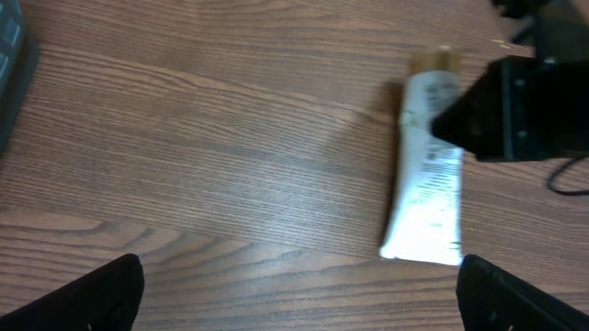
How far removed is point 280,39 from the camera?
0.34 metres

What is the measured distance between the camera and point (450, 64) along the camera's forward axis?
0.28 meters

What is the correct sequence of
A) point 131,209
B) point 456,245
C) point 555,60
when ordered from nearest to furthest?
point 555,60 < point 131,209 < point 456,245

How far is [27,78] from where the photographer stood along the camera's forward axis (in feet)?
0.91

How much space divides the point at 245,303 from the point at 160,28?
0.29m

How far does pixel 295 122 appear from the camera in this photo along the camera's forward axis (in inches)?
12.50

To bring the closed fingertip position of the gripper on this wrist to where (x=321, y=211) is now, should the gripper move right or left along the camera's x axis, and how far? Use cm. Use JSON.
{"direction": "right", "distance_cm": 2.7}

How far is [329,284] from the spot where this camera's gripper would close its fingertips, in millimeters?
206

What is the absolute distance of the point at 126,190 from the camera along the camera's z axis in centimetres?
27.3

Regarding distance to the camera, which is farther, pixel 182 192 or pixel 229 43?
pixel 229 43

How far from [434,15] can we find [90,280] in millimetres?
456

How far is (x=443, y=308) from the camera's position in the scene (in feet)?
0.97

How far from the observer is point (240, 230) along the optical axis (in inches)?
11.07

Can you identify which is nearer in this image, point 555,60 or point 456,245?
point 555,60

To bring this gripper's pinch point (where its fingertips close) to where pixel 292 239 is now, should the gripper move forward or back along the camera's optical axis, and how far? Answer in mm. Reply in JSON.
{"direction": "forward", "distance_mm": 192}

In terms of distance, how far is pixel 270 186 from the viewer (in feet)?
0.97

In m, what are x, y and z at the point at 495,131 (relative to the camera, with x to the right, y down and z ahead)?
(0.126, -0.022, 0.187)

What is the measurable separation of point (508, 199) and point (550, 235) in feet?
0.21

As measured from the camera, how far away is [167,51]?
0.31m

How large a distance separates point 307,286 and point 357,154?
5.64 inches

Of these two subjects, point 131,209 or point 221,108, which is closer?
point 131,209

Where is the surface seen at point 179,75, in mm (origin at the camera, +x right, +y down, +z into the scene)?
(-121, -94, 308)

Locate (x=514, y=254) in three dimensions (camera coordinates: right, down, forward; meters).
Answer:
(0.240, 0.097, 0.324)

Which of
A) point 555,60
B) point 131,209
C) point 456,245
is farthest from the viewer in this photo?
point 456,245

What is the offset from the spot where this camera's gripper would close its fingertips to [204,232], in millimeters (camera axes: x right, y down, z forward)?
(-83, 27, 180)

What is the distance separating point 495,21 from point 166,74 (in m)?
0.43

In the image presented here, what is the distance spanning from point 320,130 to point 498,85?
170 mm
